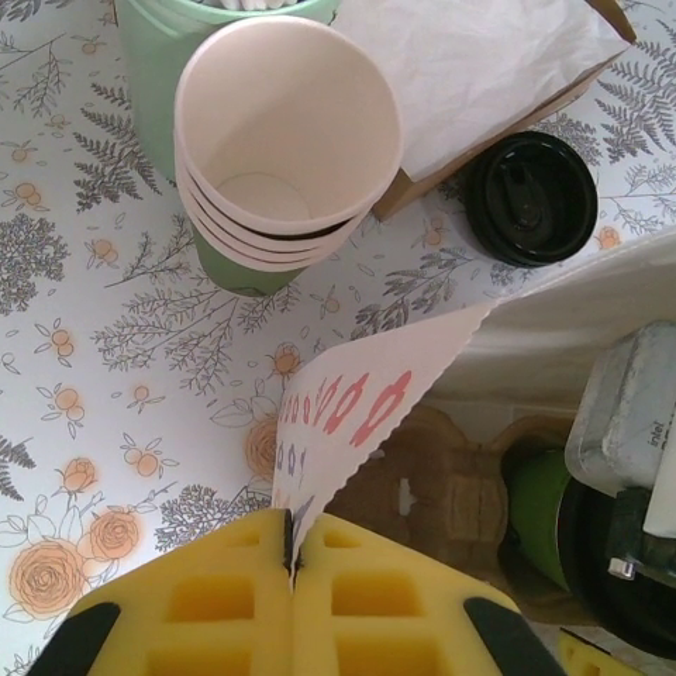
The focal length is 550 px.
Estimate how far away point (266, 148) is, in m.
0.284
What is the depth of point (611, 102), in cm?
42.9
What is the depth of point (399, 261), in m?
0.374
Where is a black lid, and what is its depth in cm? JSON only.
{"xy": [531, 196], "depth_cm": 38.0}
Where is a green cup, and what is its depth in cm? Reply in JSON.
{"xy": [161, 31], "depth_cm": 22.9}
